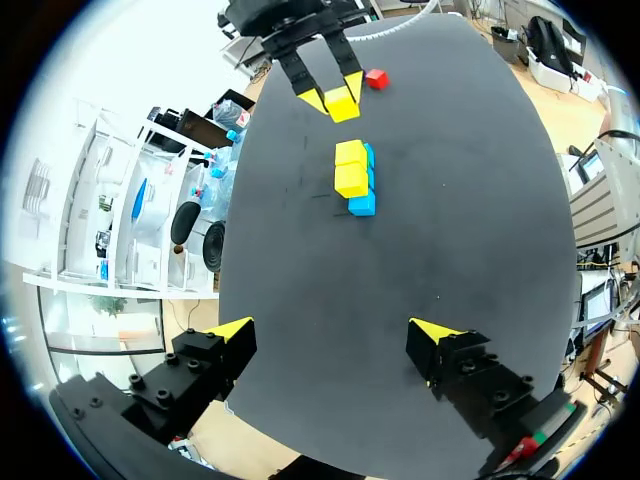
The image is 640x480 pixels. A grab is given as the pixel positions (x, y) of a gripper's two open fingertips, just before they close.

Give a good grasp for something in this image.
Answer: [[363, 80], [393, 86]]

